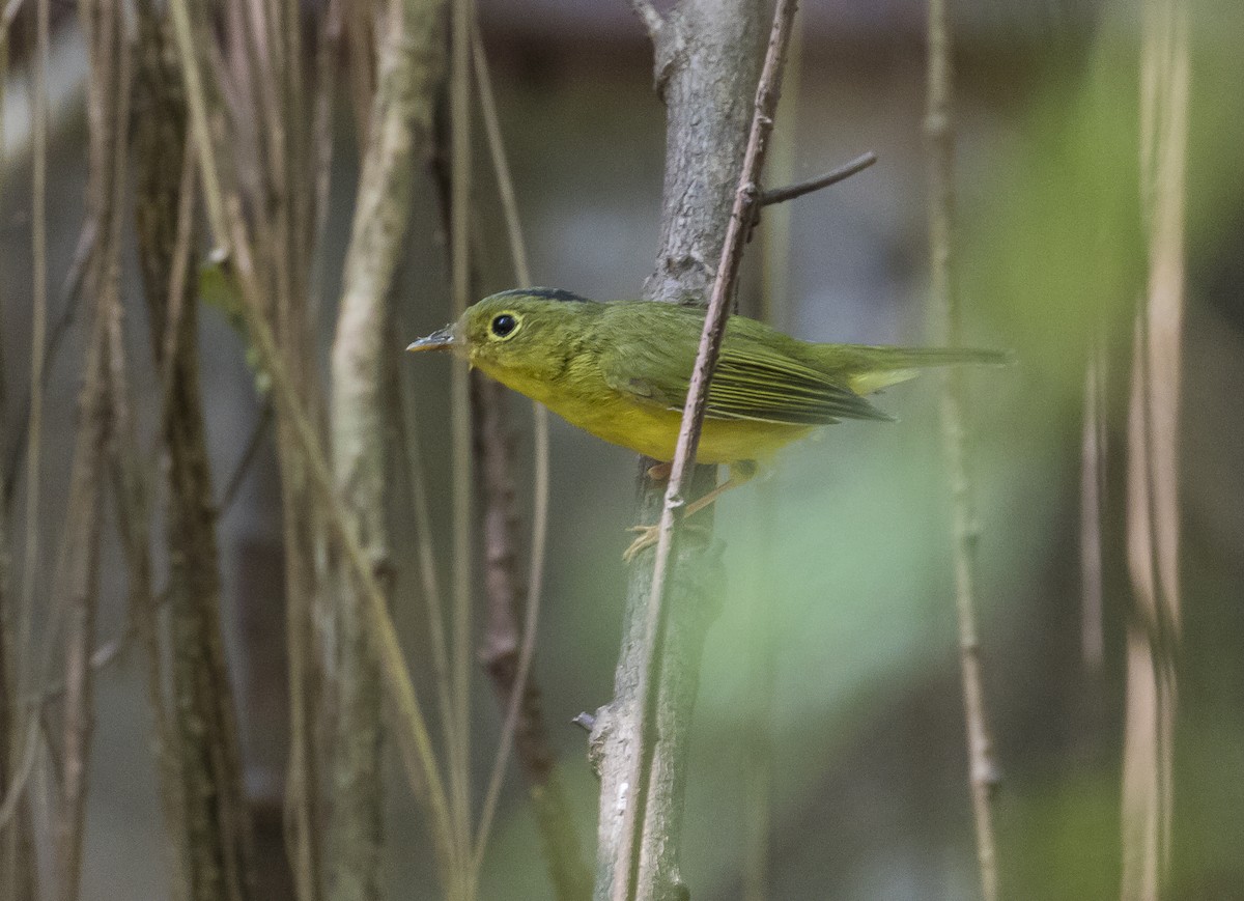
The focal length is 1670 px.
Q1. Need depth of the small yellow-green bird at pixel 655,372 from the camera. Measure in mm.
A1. about 291 millimeters

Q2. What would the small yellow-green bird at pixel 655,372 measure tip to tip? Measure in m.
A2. about 0.106 meters

